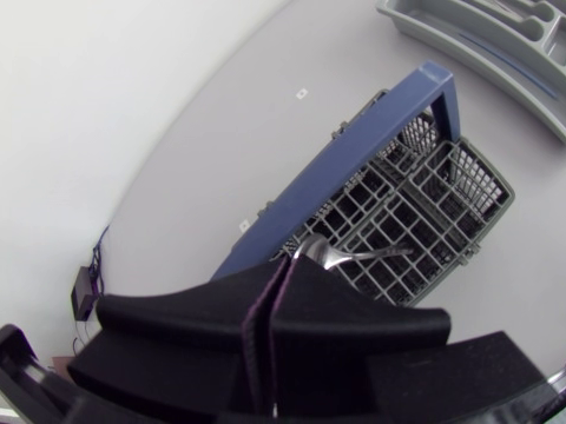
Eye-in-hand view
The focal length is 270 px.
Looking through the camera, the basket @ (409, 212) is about 18.1 cm away.
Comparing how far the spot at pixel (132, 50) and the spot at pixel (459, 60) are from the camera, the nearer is the spot at pixel (459, 60).
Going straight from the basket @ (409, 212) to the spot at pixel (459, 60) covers 27.4 cm.
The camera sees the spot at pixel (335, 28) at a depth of 40.1 cm.
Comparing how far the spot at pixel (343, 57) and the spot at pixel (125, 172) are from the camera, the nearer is the spot at pixel (343, 57).
